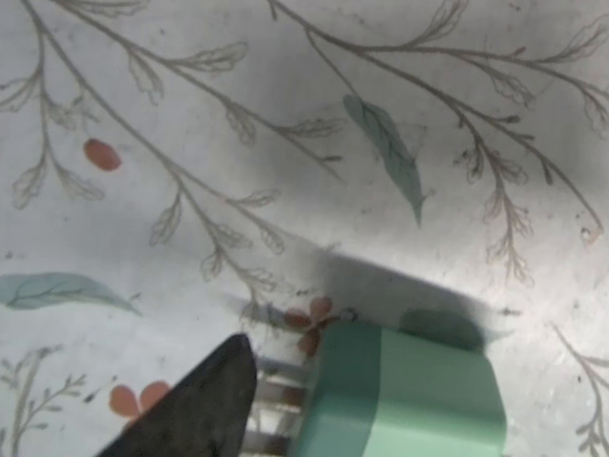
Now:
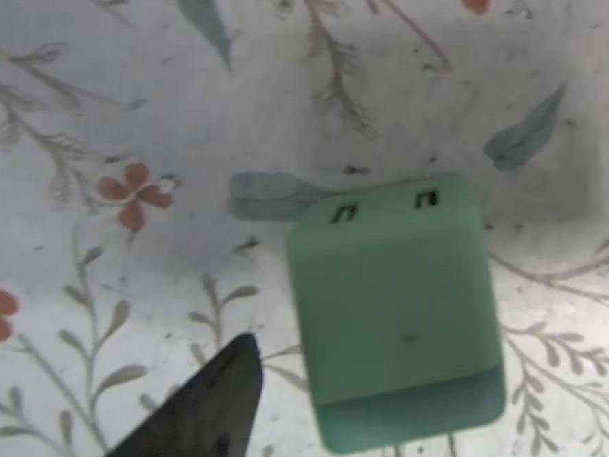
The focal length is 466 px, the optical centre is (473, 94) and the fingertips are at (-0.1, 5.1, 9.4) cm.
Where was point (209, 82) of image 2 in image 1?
[399, 231]
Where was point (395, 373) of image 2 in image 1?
out of view
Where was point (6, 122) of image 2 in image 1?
[212, 255]
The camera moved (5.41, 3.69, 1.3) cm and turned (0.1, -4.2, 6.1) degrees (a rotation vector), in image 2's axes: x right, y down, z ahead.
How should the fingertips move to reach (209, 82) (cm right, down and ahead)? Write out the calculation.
Match in image 1: (399, 231)
Lens distortion: small
With the camera's turn undone = (399, 231) rotated by (-0.1, 4.2, -6.1) degrees = (448, 236)
Shift in x = 448 − 209 = 239 px
Pixels from centre = 448 − 473 = -25 px
Depth = (focal length × move right − pixels from centre × move ahead) ÷ shift = (466 × 5.41 − (-25) × 1.3) ÷ 239 = (2521.06 − (-32.5)) ÷ 239 = 2553.56 ÷ 239 = 10.7 cm
Right of the camera = (x − centre x) × depth ÷ focal length = (209 − 473) × 10.7 ÷ 466 = -6.1 cm
Down from the camera = (y − centre y) × depth ÷ focal length = (82 − 94) × 10.7 ÷ 466 = -0.3 cm
From the fingertips = (right, down, depth) − fingertips = (-6.1, -0.3, 10.7) − (-0.1, 5.1, 9.4) = (-6.0, -5.4, 1.3) cm
Would closing now pinch that exact spot? no
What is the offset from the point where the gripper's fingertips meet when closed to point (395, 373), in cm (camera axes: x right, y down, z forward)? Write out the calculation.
Match in image 1: out of view, so can't triangulate
Depth by eye ≈ 9.3 cm
Right of the camera ≈ -1.6 cm
Down from the camera ≈ 5.2 cm
From the fingertips = (right, down, depth) − fingertips = (-1.6, 5.2, 9.3) − (-0.1, 5.1, 9.4) = (-1.5, 0.1, -0.1) cm
Would closing now pinch that exact spot? yes
